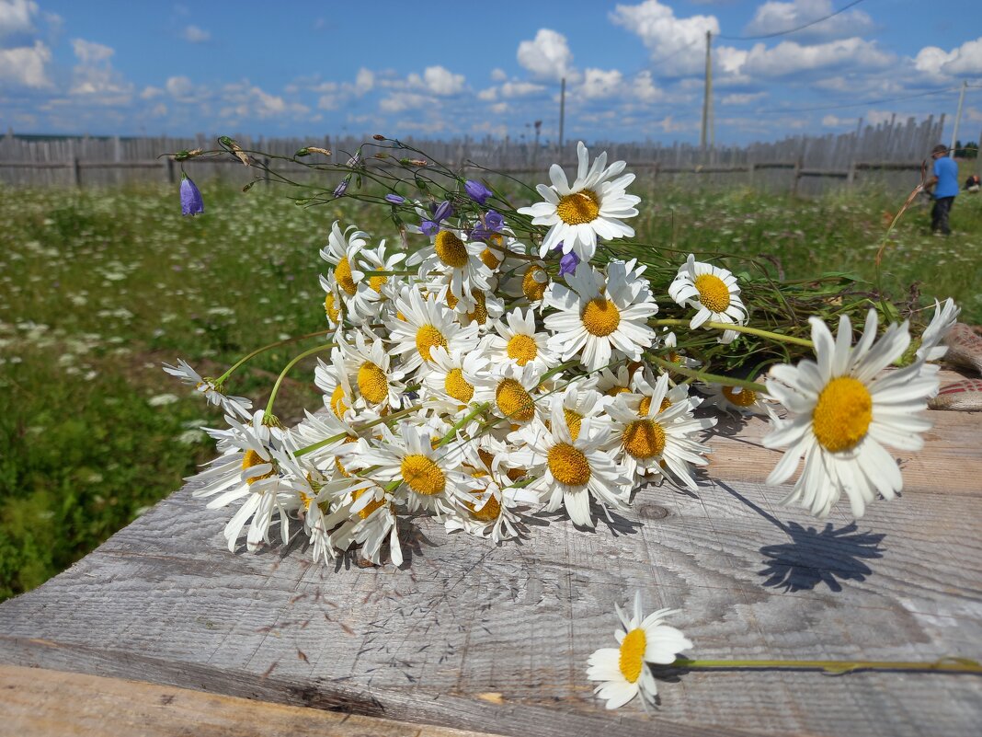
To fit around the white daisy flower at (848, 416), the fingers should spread 57 mm.
